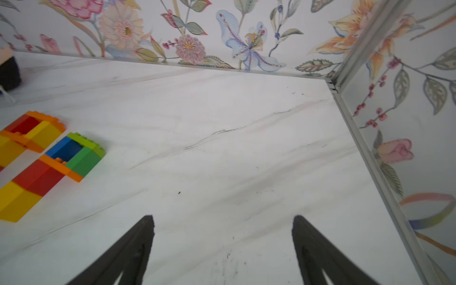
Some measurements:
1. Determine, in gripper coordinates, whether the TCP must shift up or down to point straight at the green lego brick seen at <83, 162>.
down
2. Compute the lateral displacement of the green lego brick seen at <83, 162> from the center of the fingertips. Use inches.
left 9.4
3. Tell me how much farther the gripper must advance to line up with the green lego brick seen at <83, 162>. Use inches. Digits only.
6.3
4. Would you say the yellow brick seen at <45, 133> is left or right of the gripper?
left
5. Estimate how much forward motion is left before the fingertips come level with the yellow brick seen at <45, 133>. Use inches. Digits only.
8.1
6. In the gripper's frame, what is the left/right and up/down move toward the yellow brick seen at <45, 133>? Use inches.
left 13.3, down 1.6
